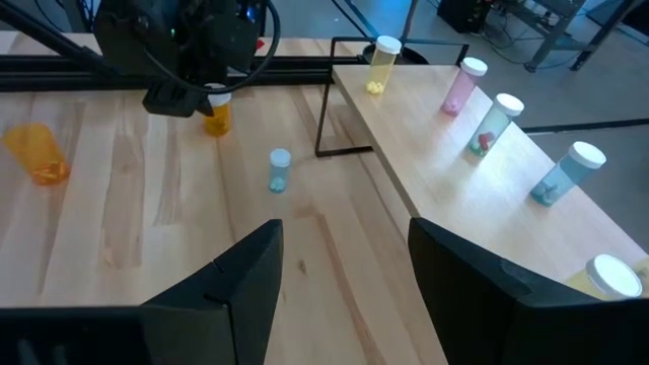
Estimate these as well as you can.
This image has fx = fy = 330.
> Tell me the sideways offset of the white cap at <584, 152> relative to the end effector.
Seen from the wrist camera, the white cap at <584, 152> is offset from the fingertips by 20.8cm right.
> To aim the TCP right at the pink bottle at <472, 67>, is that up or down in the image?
Per the wrist feed, pointing the jaws at the pink bottle at <472, 67> needs a move up.
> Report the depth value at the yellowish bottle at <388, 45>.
The estimated depth of the yellowish bottle at <388, 45> from the camera is 34.5cm.
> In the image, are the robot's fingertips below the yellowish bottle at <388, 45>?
Yes.
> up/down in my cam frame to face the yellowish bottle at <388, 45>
In my own camera frame, to point at the yellowish bottle at <388, 45> I have to go up.
